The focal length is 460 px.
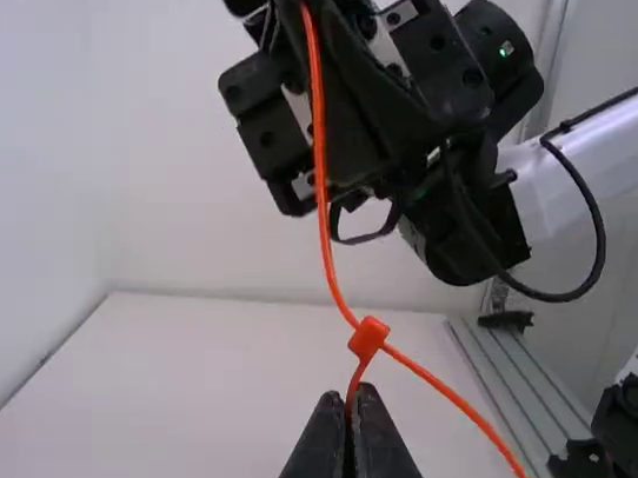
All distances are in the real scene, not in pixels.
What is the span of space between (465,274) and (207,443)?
17.21 inches

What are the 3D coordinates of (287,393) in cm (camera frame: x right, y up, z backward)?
(-4.5, -22.8, -67.7)

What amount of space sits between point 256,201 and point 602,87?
700 mm

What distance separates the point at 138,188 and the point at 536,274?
2.740ft

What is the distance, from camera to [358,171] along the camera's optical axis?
0.18 meters

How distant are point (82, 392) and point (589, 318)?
3.354 ft

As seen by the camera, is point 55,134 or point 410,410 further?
point 55,134

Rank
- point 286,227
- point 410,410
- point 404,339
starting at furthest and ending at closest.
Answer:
point 286,227 → point 404,339 → point 410,410

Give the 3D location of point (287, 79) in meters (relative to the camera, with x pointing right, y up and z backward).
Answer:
(-0.012, 0.065, -0.189)

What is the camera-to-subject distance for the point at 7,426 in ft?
1.89

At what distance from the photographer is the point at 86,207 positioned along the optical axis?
84.1cm

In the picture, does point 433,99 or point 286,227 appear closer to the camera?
point 433,99

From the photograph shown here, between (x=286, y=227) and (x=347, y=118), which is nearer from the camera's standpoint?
(x=347, y=118)

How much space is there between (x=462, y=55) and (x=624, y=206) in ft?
3.14

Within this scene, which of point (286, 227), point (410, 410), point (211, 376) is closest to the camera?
point (410, 410)

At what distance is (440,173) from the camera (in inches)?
10.63

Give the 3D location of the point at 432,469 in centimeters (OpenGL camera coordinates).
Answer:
(14.1, -28.5, -55.5)

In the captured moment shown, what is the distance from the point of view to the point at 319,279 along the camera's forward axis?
0.96 metres

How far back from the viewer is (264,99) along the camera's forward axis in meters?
0.20

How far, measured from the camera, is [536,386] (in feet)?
2.23

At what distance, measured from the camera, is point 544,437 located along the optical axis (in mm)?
576

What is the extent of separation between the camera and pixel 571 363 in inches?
41.62

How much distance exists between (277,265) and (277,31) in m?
0.79
